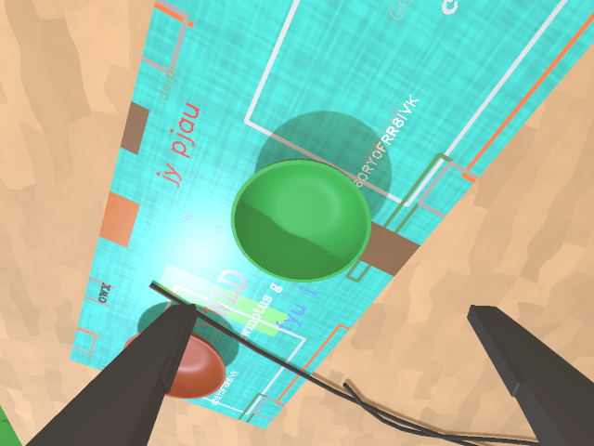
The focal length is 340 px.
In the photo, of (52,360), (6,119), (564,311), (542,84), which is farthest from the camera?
(52,360)

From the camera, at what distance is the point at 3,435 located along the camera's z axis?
1784 mm

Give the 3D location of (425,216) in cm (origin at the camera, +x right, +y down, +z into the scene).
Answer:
(10.8, -0.5, 28.8)

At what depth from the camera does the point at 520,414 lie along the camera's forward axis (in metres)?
0.411

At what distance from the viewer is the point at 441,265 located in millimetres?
313

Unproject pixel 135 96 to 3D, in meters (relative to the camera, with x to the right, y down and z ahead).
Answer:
(-0.120, -0.095, 0.256)

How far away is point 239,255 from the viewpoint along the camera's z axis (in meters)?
0.321

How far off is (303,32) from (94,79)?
0.520ft

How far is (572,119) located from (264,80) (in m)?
0.221

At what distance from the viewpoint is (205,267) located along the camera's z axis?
331mm

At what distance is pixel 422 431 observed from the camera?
42.9 centimetres

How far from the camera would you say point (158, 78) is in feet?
0.814

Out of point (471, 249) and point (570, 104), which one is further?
point (471, 249)

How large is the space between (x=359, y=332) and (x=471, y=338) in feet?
0.377

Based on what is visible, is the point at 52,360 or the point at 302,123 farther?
the point at 52,360

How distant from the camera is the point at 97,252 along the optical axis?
0.332 meters

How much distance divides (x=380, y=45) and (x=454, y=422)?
0.441 m
